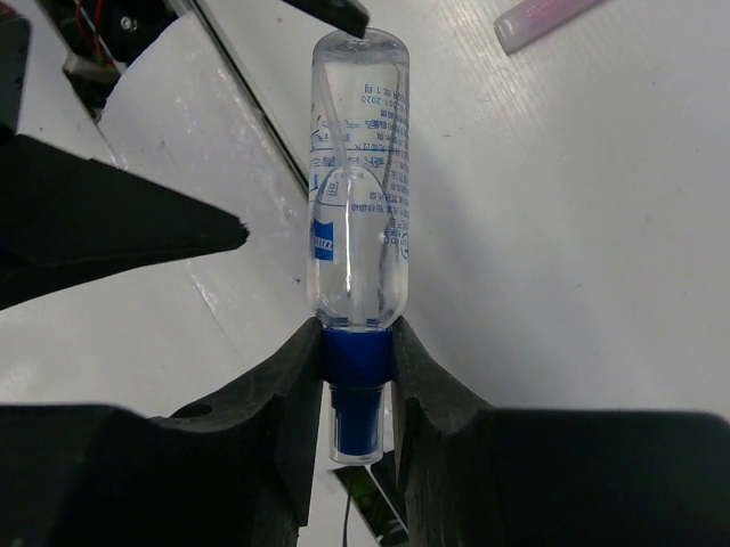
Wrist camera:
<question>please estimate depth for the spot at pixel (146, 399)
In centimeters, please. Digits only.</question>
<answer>47.5</answer>
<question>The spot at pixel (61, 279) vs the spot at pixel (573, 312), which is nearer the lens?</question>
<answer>spot at pixel (61, 279)</answer>
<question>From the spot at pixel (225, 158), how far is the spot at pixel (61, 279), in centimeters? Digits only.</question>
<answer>27.6</answer>
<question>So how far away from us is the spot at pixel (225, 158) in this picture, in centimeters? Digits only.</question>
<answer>37.9</answer>
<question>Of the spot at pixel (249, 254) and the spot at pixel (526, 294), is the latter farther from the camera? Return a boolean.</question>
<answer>False</answer>
